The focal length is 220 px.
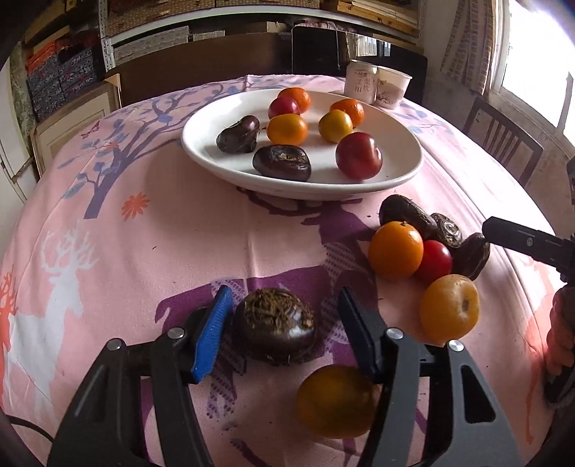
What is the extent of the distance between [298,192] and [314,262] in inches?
1.83

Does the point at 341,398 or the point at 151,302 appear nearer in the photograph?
the point at 341,398

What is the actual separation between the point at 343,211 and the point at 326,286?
0.223ft

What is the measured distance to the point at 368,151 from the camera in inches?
6.10

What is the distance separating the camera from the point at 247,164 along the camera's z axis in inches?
7.51

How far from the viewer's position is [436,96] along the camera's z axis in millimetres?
1013

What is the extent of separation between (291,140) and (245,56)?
3.297 feet

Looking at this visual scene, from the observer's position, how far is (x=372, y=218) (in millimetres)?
168

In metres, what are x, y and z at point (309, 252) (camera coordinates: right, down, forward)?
(0.017, 0.011, 0.146)

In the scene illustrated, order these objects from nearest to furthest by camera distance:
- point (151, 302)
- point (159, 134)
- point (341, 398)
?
point (341, 398) → point (151, 302) → point (159, 134)

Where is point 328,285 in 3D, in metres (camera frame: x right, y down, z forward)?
(0.027, 0.030, 0.132)

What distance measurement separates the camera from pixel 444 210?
0.181m

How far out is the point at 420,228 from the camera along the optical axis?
127mm

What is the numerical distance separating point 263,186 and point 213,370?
11.2cm

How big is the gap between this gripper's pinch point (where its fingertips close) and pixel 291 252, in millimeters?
29

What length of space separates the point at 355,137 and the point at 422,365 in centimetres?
15.9

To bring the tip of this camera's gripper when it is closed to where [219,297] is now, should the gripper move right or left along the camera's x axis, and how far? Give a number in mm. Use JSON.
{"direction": "left", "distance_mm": 32}

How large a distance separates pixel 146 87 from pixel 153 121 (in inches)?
31.73

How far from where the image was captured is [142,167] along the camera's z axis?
0.672 feet

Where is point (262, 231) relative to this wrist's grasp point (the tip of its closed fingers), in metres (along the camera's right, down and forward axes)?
(-0.015, -0.038, 0.024)

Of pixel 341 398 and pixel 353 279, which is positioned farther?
pixel 353 279

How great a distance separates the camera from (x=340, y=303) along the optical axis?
10.9cm

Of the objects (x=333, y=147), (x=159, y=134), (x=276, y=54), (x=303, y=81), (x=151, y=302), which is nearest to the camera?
(x=151, y=302)

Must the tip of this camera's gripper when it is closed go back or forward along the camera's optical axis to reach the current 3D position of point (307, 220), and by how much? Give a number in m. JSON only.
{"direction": "forward", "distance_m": 0.032}

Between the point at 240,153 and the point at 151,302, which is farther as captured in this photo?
the point at 240,153

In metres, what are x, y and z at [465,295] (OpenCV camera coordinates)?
(0.102, 0.033, 0.091)

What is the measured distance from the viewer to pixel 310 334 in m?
0.097
